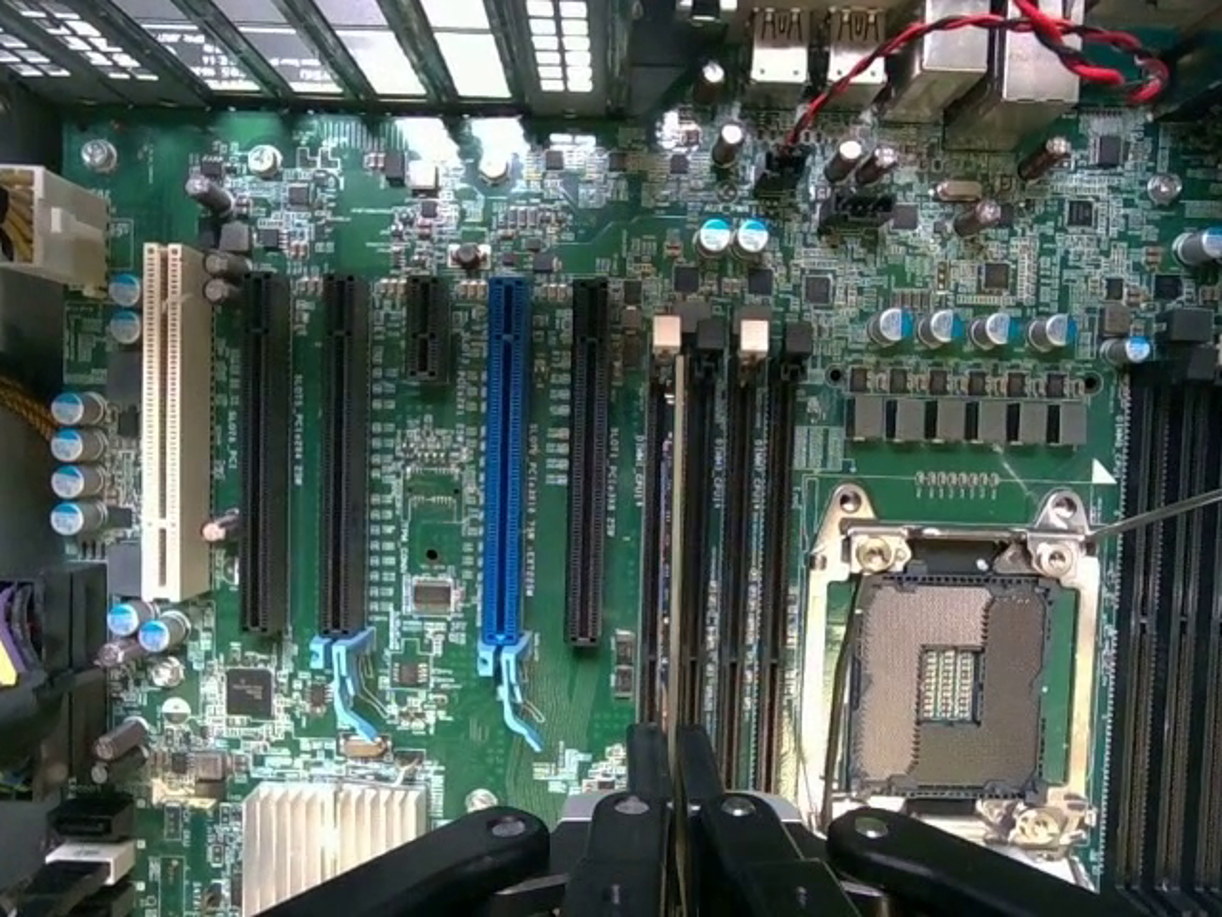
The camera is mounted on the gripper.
Exceeds 10 centimeters in width: the bare CPU socket? Return a boolean.
False
distance camera the bare CPU socket
In centimetres, please. Reply in plain English.
The camera is 19.5 centimeters from the bare CPU socket.
